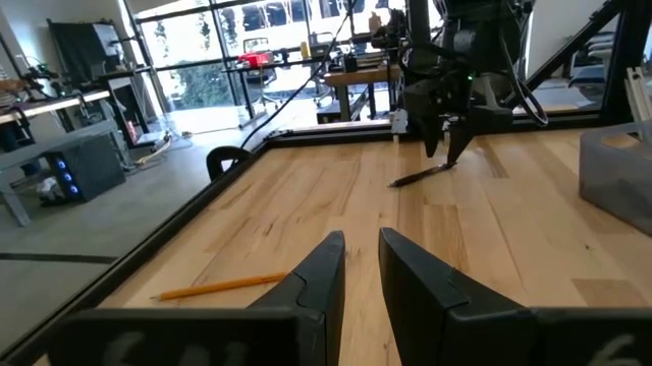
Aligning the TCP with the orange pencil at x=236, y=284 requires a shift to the left.
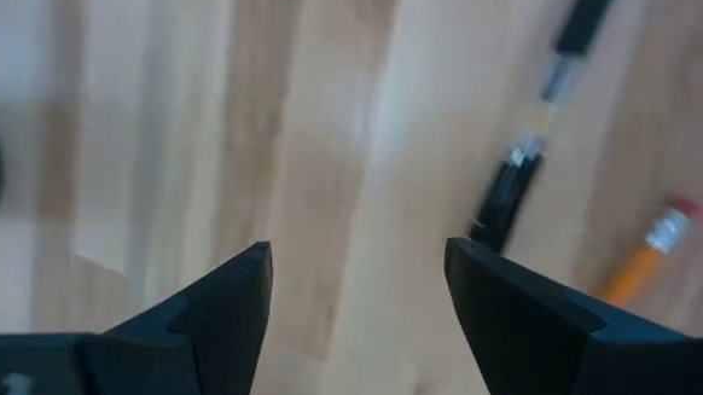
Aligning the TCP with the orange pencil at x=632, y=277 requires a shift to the right.
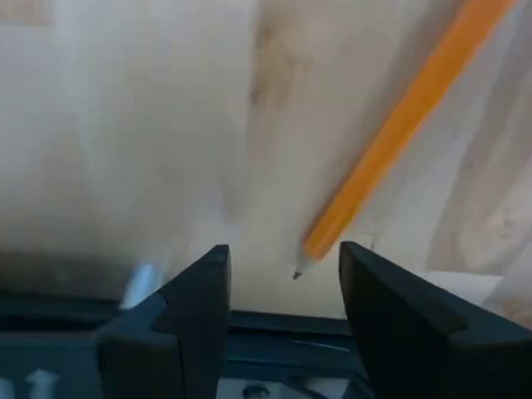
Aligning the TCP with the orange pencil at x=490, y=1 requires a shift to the right.
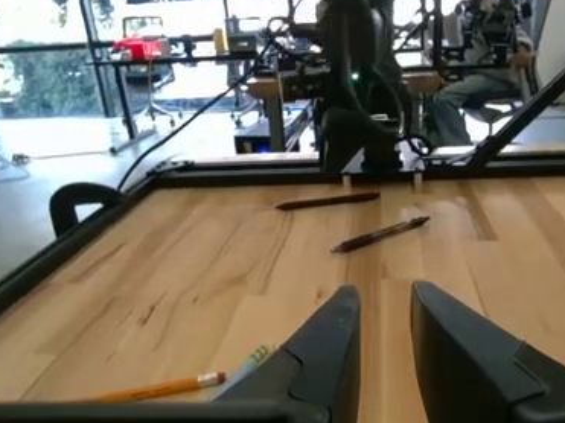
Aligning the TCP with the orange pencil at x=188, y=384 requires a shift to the left.
